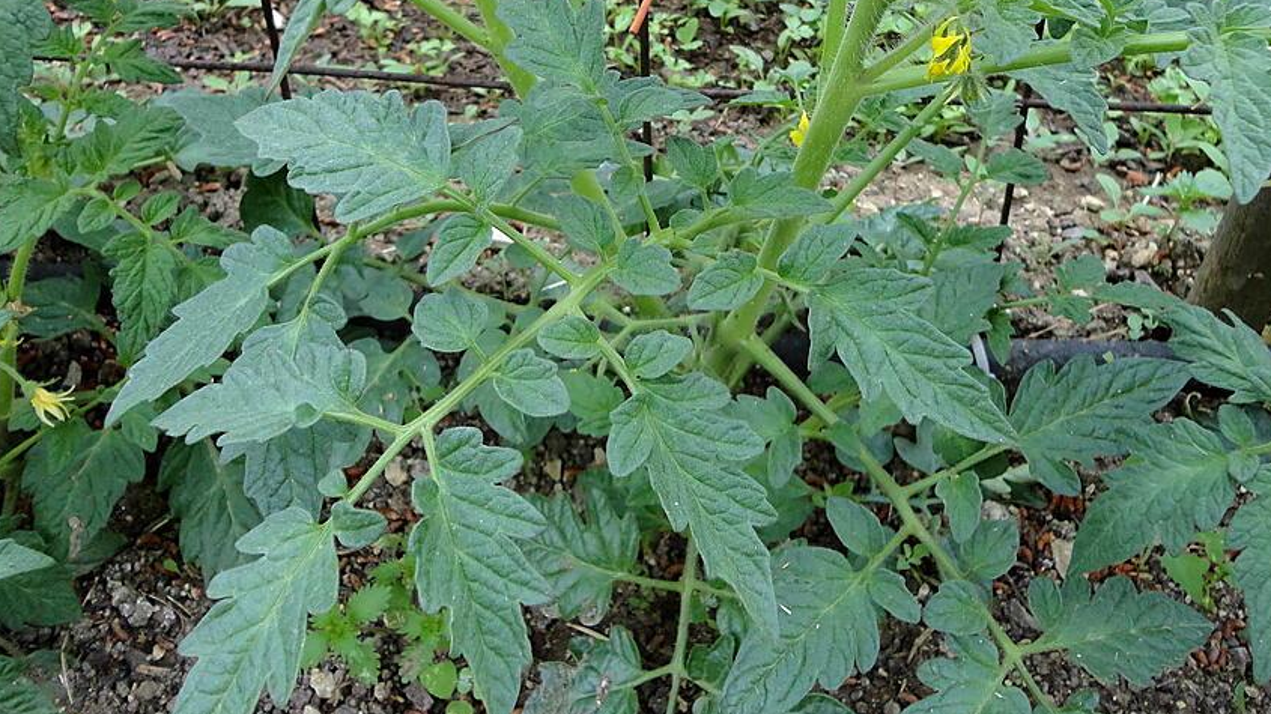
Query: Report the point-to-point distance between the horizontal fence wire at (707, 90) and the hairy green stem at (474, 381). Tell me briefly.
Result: Roughly 10.9 inches.
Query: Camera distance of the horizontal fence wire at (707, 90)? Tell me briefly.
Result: It's roughly 32.3 inches from the lens.
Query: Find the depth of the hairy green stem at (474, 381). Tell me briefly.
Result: Somewhere near 22.4 inches.
